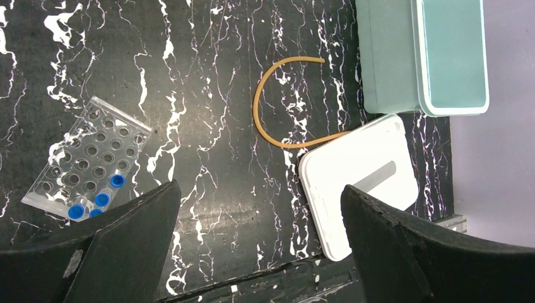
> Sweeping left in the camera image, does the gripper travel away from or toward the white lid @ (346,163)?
away from
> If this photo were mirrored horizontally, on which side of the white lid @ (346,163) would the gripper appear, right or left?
right
